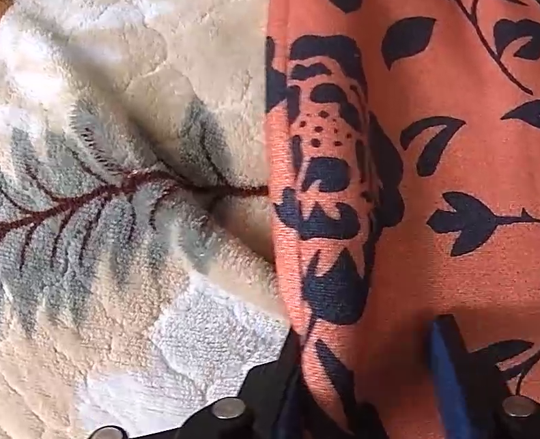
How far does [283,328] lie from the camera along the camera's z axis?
0.130 meters

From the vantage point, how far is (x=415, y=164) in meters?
0.124

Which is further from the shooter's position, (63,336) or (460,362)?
(63,336)

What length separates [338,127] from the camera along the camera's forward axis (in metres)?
0.101

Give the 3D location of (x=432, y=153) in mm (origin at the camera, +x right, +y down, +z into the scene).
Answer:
(49, -21, 124)

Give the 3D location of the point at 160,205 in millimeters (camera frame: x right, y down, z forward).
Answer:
(-33, -4, 128)

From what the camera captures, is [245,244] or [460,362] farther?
[245,244]

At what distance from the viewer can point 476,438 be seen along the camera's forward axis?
0.214ft

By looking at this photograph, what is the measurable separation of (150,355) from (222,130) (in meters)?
0.077

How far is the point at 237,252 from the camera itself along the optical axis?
129 mm

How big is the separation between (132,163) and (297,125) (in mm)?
57

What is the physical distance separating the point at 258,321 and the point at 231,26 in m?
0.100

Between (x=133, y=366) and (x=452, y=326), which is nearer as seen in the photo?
(x=452, y=326)

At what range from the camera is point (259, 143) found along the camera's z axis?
137mm

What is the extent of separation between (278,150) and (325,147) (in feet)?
0.040

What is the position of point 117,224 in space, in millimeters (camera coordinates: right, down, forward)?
(-52, 2, 139)

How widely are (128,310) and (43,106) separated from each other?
0.274 feet

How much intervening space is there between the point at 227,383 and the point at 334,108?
9.0cm

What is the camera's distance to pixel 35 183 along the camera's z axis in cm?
14.3

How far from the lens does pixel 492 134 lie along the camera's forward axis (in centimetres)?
12.4

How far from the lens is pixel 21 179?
0.144 m
